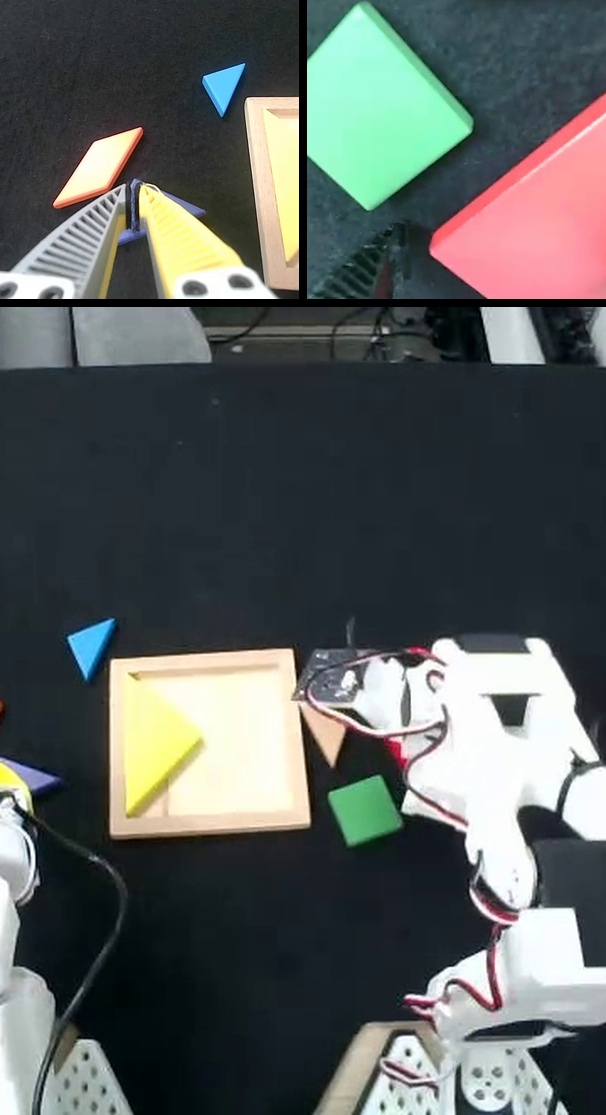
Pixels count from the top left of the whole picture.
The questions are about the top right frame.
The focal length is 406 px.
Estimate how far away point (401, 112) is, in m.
0.093
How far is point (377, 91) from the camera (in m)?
0.091
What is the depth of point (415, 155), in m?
0.098
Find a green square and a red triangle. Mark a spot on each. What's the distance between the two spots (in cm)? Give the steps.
Green square: at (368, 117), depth ≈ 9.4 cm
Red triangle: at (559, 231), depth ≈ 10.7 cm
Gap in the image plane ≈ 5.6 cm
Depth gap = 10.7 - 9.4 = 1.3 cm
Total distance = √(gap in the image plane² + depth gap²) = √(5.6² + 1.3²) = 5.7 cm
